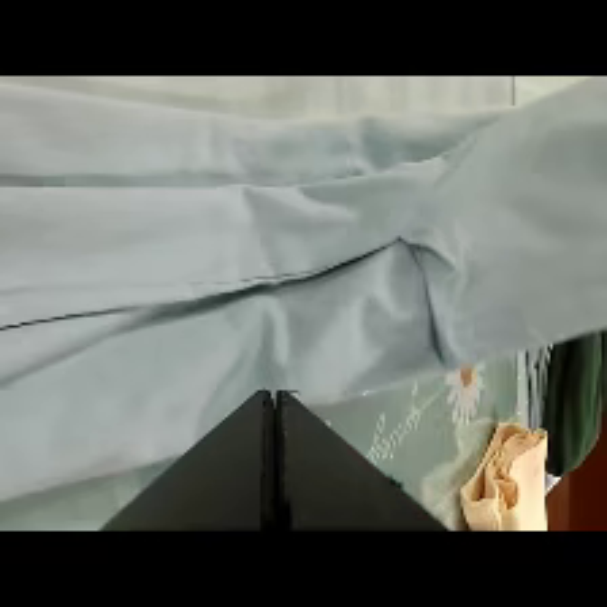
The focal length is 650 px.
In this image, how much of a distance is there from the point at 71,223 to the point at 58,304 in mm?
33

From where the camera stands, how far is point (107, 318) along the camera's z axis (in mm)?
275

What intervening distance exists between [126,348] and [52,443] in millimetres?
51

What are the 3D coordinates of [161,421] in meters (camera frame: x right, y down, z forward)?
(-0.057, 0.050, 0.303)

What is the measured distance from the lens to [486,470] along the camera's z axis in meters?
0.69

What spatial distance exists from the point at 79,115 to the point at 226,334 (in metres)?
0.13

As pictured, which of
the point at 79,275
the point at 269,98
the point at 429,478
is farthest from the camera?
the point at 429,478

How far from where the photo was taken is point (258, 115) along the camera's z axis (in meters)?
0.35

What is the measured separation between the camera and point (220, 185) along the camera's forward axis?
1.090 feet

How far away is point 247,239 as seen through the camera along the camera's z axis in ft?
1.15

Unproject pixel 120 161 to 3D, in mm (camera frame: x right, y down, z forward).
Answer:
(-69, -65, 277)

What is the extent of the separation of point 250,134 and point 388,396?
25.0 cm

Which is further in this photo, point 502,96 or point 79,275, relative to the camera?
point 502,96

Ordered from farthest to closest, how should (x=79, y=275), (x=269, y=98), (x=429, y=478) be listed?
(x=429, y=478) > (x=269, y=98) > (x=79, y=275)

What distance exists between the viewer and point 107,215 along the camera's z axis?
0.27 metres

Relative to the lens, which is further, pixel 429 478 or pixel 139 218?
pixel 429 478

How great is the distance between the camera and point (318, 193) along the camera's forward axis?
1.314 feet

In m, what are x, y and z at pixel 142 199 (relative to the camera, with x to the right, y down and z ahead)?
(-0.062, -0.051, 0.288)

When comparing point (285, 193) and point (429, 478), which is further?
point (429, 478)

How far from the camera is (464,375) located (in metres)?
0.65

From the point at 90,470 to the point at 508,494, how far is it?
20.77 inches

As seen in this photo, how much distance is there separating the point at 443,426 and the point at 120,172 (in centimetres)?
43.1

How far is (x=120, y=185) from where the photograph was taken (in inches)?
10.93
